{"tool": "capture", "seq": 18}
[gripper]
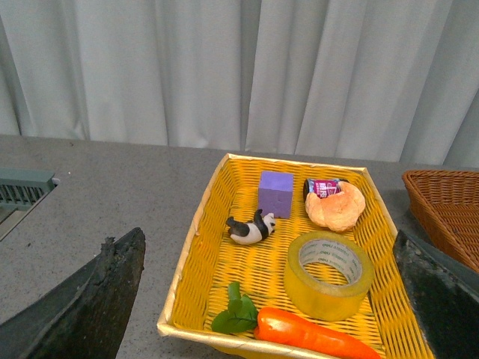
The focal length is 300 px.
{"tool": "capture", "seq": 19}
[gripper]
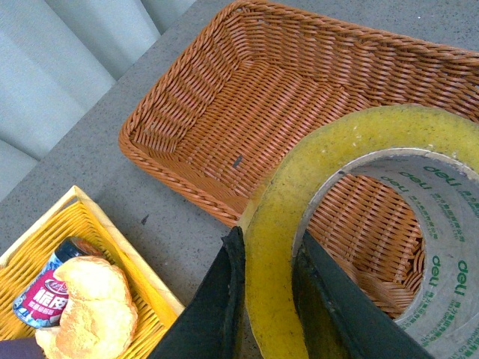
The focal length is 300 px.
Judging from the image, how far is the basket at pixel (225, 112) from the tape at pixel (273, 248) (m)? around 0.297 metres
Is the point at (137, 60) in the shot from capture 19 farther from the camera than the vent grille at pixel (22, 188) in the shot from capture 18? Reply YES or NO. NO
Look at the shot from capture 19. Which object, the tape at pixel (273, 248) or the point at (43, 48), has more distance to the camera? the point at (43, 48)
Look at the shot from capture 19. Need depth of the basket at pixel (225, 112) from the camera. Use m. around 0.364 metres
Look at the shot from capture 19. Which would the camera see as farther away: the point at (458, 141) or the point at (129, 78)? the point at (129, 78)
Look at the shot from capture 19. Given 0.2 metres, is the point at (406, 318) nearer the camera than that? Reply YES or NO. YES
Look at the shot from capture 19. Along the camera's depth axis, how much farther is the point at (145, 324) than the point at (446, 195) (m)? around 0.167 metres
